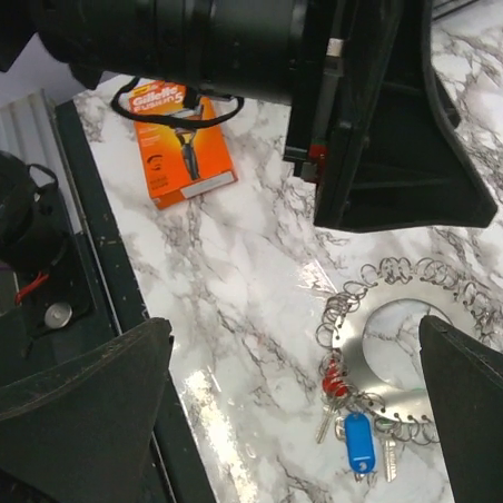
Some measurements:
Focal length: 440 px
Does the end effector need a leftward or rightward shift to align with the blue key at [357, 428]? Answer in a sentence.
Relative to my fingers, the blue key at [357, 428] is on my right.
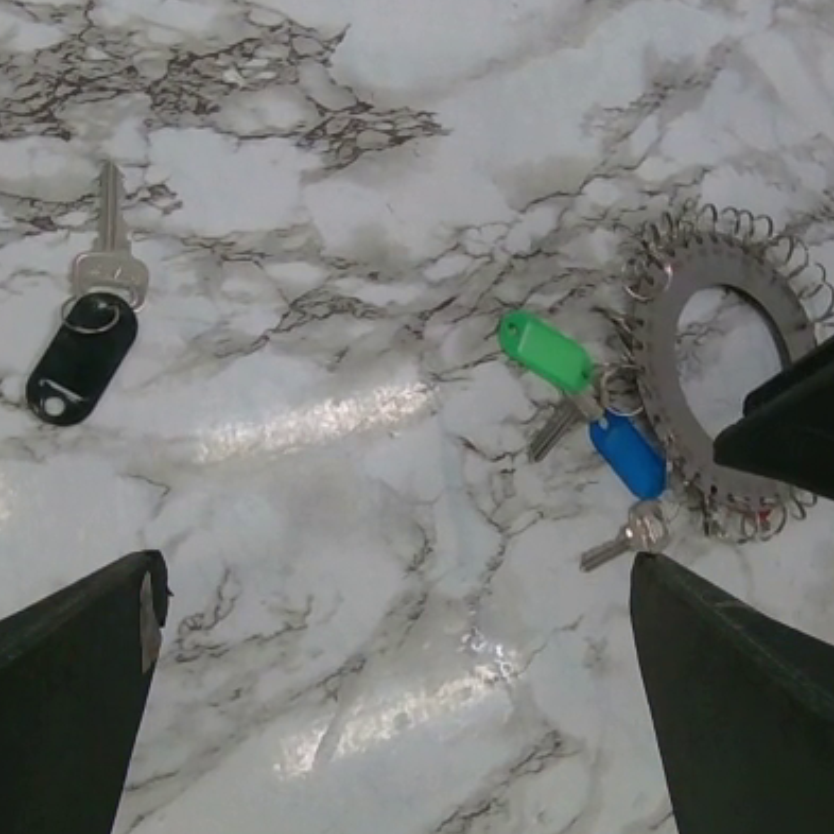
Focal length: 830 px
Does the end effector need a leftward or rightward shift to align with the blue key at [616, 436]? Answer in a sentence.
Relative to my fingers, the blue key at [616, 436] is on my right.
